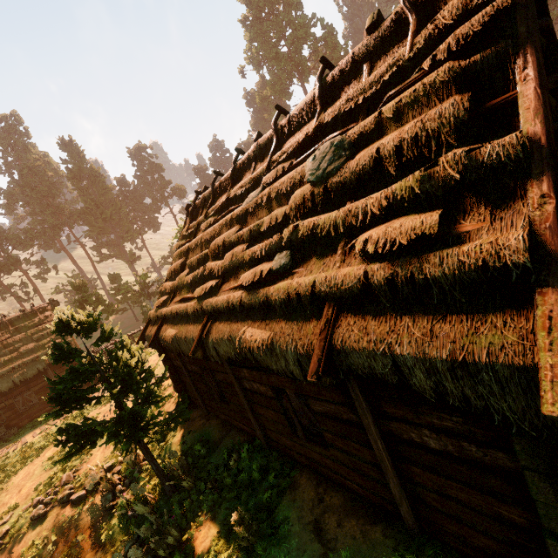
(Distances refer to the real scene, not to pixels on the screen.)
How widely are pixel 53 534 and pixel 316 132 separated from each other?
14.9 m

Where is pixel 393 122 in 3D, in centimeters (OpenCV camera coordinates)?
(164, -224, 399)

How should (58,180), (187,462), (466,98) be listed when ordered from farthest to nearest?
1. (58,180)
2. (187,462)
3. (466,98)

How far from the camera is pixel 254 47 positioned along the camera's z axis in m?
51.6

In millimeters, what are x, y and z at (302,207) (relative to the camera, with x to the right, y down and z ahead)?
(457, -1355, 5320)

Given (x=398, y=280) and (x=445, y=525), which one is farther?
(x=445, y=525)

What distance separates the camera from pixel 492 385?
220 cm

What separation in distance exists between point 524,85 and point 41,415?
1138 inches

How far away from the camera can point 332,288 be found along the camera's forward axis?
11.8 feet

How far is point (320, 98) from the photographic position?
589 centimetres

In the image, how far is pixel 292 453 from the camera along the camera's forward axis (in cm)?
654

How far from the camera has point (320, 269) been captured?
412 cm

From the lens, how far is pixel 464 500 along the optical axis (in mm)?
3414

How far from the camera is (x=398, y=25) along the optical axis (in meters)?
4.88

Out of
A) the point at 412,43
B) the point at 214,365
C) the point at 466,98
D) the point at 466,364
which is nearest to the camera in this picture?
the point at 466,364

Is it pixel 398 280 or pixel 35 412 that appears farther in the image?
pixel 35 412

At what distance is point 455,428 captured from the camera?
3.08 meters

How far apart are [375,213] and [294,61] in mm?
63004

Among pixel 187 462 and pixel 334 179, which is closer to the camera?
pixel 334 179

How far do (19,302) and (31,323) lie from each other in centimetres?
3047

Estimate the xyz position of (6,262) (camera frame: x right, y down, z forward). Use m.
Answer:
(-40.95, -2.42, 41.94)

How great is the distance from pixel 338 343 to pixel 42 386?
86.1ft

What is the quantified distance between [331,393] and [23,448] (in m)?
20.3
